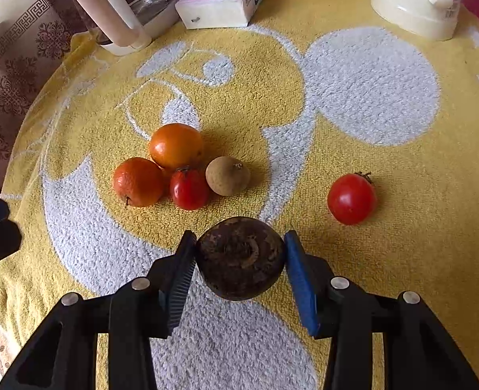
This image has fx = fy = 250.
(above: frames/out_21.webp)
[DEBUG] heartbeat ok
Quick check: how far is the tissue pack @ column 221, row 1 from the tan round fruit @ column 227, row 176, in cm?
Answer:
approx. 21.8 cm
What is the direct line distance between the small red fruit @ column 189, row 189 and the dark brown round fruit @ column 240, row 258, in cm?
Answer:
approx. 6.9 cm
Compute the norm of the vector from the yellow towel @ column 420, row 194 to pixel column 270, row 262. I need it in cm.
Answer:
approx. 11.8 cm
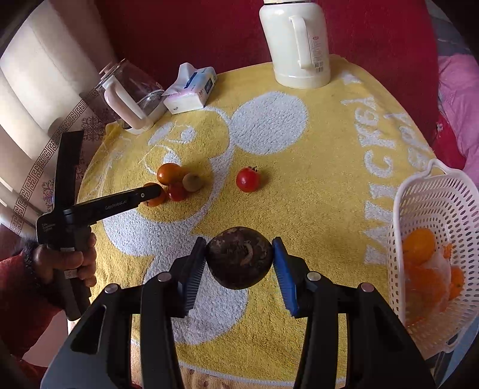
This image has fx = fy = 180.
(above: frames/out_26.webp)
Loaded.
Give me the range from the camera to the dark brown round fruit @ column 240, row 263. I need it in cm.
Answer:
approx. 10.4 cm
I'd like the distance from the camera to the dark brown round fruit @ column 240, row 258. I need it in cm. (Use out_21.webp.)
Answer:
approx. 10.9 cm
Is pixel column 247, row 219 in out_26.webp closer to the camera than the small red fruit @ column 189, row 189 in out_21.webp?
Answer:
no
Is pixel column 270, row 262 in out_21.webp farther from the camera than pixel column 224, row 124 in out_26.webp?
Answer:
no
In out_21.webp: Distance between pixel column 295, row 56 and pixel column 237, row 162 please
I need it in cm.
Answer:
approx. 13.1 cm
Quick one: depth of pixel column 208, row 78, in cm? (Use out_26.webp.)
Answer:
approx. 37.0 cm
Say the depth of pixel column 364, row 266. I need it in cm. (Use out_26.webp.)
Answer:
approx. 15.0 cm
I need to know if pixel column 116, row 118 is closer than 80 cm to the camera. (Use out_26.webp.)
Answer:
yes
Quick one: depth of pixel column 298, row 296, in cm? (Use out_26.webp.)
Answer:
approx. 7.0 cm
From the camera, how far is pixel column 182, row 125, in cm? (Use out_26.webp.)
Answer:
approx. 35.6 cm
